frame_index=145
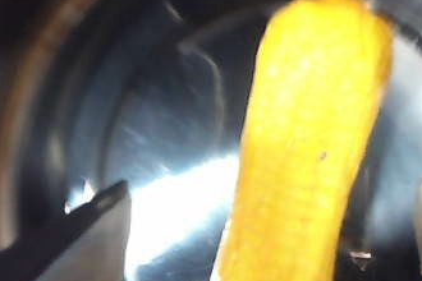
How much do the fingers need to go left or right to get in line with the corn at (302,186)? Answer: right by 0.007m
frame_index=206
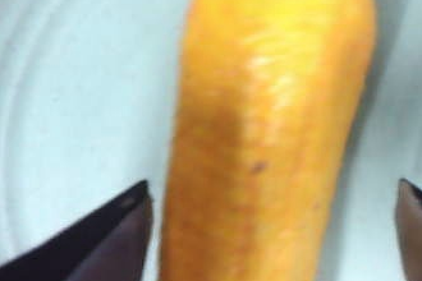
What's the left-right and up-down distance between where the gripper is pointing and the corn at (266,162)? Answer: left by 0.002m / up by 0.016m
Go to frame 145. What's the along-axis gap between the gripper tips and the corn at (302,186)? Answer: 0.015m
